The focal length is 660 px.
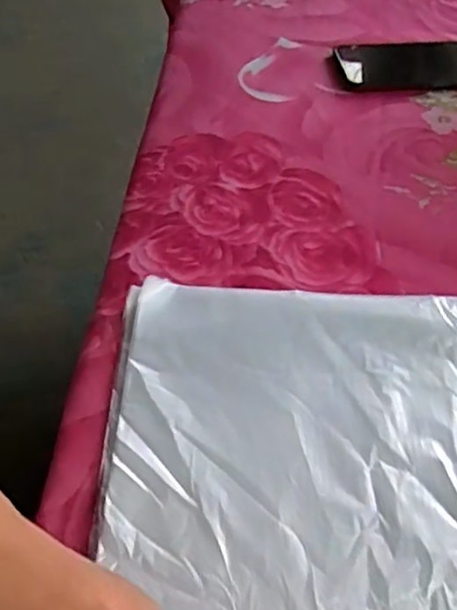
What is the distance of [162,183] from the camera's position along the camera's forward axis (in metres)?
0.54

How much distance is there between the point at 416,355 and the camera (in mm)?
423

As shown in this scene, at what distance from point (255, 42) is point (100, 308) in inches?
13.78

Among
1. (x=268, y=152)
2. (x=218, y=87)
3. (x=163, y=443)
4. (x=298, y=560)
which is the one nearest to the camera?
(x=298, y=560)

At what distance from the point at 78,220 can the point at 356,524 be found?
3.439 ft

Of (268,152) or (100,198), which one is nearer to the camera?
(268,152)

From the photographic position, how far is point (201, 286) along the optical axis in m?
0.46

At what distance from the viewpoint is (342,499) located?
1.200 ft

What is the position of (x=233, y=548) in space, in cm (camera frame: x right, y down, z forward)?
(0.3, 12.4, 34.8)

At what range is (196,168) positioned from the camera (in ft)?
1.78

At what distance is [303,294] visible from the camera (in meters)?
0.45

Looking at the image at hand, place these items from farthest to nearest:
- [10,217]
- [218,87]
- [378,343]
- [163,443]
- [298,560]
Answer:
1. [10,217]
2. [218,87]
3. [378,343]
4. [163,443]
5. [298,560]

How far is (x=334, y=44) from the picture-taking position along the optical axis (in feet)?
2.15

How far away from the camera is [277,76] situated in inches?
24.39

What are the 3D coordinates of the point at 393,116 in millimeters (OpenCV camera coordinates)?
(148, -168, 580)

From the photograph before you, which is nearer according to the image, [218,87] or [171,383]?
[171,383]

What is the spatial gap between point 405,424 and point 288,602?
0.401 feet

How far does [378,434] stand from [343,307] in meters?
0.09

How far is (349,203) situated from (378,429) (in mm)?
196

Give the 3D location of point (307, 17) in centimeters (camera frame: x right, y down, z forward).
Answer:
(8.4, -30.7, 68.3)

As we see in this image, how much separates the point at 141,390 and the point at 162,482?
0.06m

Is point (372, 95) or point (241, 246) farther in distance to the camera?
point (372, 95)

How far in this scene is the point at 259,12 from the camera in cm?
69.7
